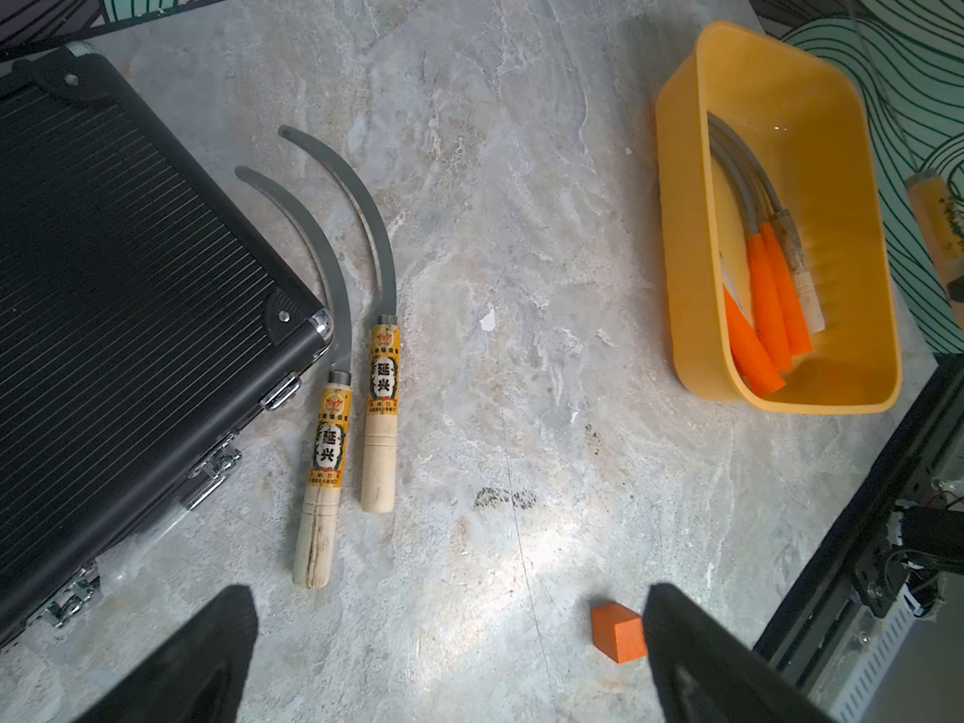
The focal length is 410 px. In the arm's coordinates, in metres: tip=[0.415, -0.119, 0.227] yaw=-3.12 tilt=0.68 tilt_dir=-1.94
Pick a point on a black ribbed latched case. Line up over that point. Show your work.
Black ribbed latched case: at (96, 322)
Where the gripper would land: (365, 490)
Offset right in the picture ≈ -0.145 m
Offset up in the picture ≈ 0.092 m
Picture right, in the arm's axes = (cos(yaw), sin(yaw)) = (cos(-3.12), sin(-3.12)) = (-1.000, -0.022)
Picture up, in the arm's axes = (-sin(yaw), cos(yaw)) = (0.022, -1.000)
Move = offset right × picture right + offset up × picture up = -0.145 × (-1.000, -0.022) + 0.092 × (0.022, -1.000) = (0.147, -0.089) m
Goal = tip + move = (0.415, -0.119) + (0.147, -0.089) = (0.562, -0.208) m
Distance to move = √(0.147² + (-0.089)²) = 0.172 m
Lined up already (within 0.02 m)? 0.172 ≥ 0.02, so no
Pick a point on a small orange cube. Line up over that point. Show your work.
Small orange cube: at (618, 631)
Where the gripper would land: (365, 490)
Offset right in the picture ≈ 0.205 m
Offset up in the picture ≈ -0.112 m
Picture right, in the arm's axes = (cos(yaw), sin(yaw)) = (cos(-3.12), sin(-3.12)) = (-1.000, -0.022)
Picture up, in the arm's axes = (-sin(yaw), cos(yaw)) = (0.022, -1.000)
Move = offset right × picture right + offset up × picture up = 0.205 × (-1.000, -0.022) + (-0.112) × (0.022, -1.000) = (-0.207, 0.107) m
Goal = tip + move = (0.415, -0.119) + (-0.207, 0.107) = (0.208, -0.012) m
Distance to move = √((-0.207)² + 0.107²) = 0.233 m
Lined up already (within 0.02 m)? 0.233 ≥ 0.02, so no
